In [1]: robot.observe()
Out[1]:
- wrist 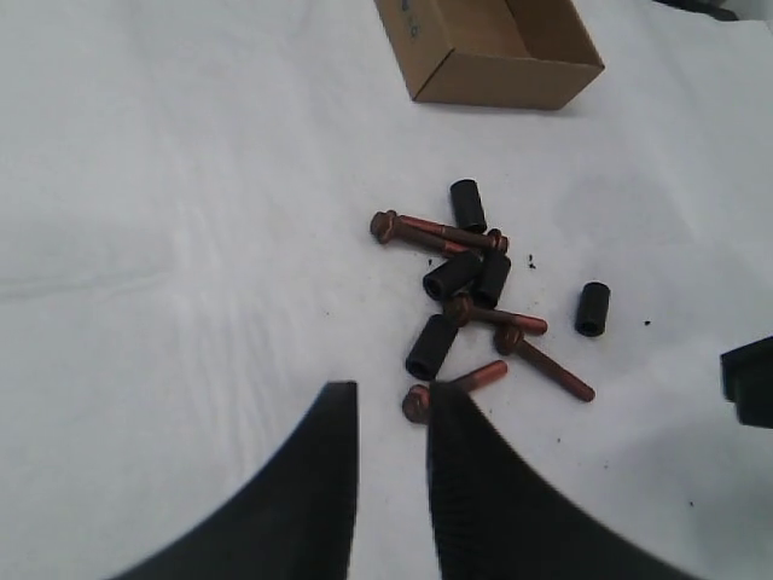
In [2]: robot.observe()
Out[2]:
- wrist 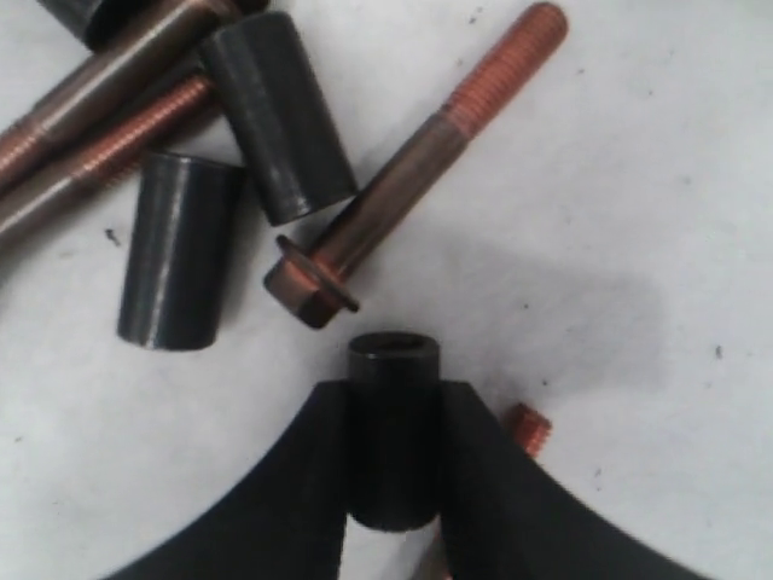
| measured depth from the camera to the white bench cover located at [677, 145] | 123 millimeters |
